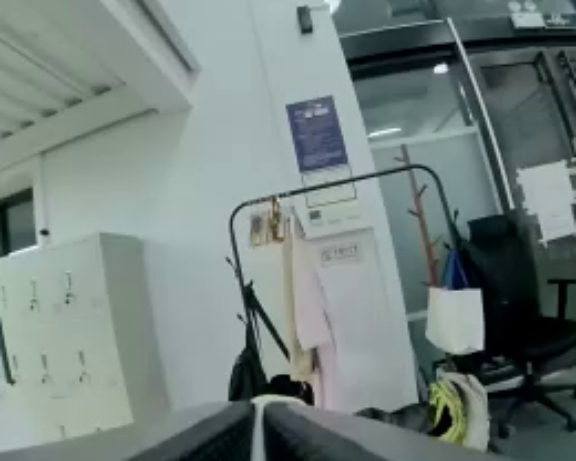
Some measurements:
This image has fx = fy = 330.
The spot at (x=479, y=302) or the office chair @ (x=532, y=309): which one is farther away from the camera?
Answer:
office chair @ (x=532, y=309)
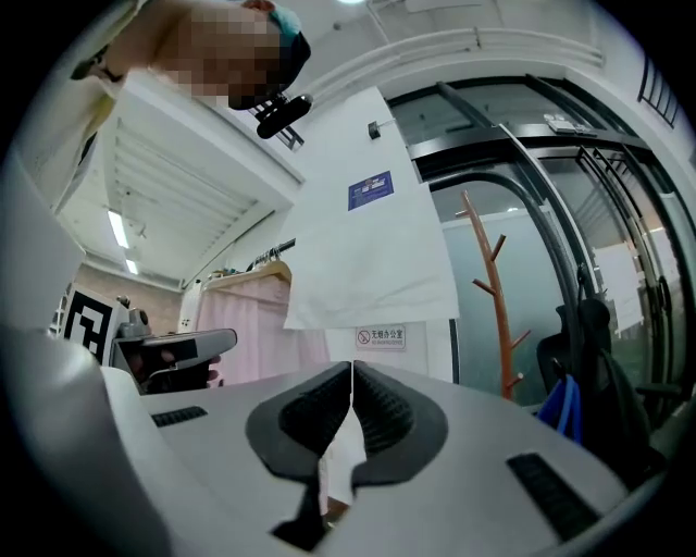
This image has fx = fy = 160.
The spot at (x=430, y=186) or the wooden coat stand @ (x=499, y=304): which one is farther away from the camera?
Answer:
wooden coat stand @ (x=499, y=304)
